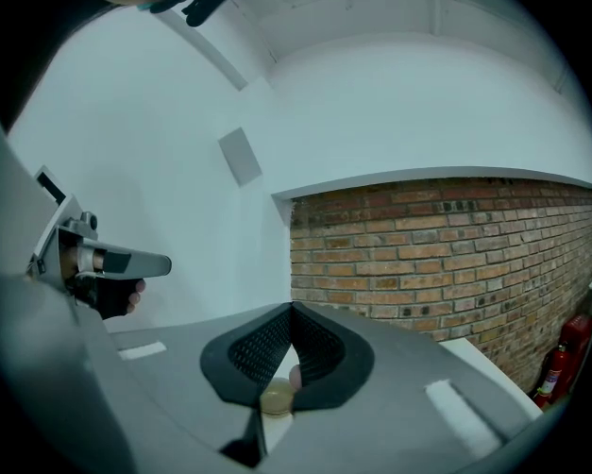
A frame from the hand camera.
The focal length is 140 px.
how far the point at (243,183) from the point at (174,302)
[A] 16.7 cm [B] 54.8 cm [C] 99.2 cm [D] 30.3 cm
B
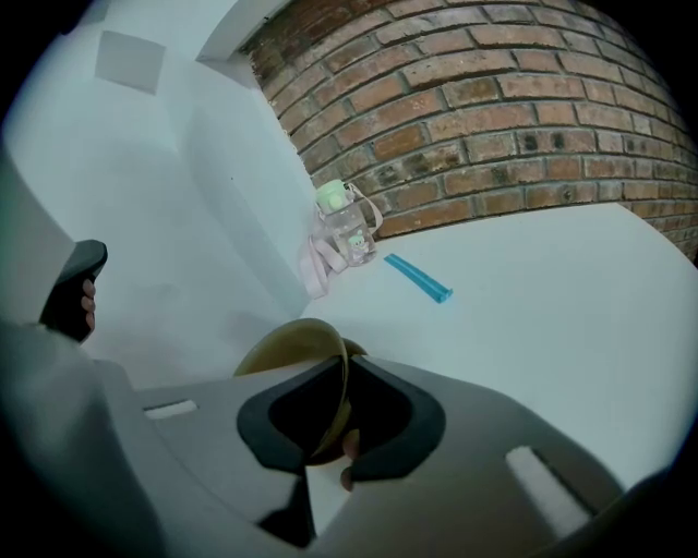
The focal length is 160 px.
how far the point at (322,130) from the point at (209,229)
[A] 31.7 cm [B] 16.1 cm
A
